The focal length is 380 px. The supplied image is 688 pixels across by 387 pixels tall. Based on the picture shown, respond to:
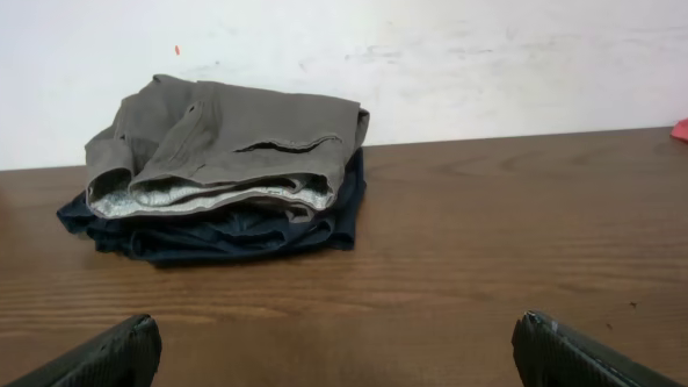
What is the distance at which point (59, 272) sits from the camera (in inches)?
14.93

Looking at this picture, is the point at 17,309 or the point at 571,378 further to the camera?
the point at 17,309

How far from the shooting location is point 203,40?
533 mm

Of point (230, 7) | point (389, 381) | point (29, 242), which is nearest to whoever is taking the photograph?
point (389, 381)

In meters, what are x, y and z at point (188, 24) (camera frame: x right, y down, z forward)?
(-0.217, -0.235, 0.523)

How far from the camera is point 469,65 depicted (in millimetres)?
575

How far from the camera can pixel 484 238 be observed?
0.400 m

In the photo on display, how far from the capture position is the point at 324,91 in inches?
22.83

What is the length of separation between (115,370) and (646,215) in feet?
1.709

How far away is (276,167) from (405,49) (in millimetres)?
326

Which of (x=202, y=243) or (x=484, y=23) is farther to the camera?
(x=484, y=23)

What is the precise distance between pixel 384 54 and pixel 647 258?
40.6cm

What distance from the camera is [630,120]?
25.01 inches

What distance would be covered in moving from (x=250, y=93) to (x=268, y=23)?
10.7 cm

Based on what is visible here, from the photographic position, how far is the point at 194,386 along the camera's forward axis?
0.265m

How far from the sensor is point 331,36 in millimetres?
542

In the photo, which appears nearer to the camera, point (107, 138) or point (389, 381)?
point (389, 381)

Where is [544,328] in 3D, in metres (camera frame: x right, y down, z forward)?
(0.045, 0.030, 0.084)

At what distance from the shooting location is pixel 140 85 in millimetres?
557

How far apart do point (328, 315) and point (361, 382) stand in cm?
6.7

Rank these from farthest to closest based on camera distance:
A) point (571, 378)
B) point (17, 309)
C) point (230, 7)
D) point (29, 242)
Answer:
point (230, 7), point (29, 242), point (17, 309), point (571, 378)

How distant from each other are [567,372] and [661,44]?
0.716 meters

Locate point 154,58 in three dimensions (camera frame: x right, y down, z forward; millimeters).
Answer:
(-274, -195, 541)
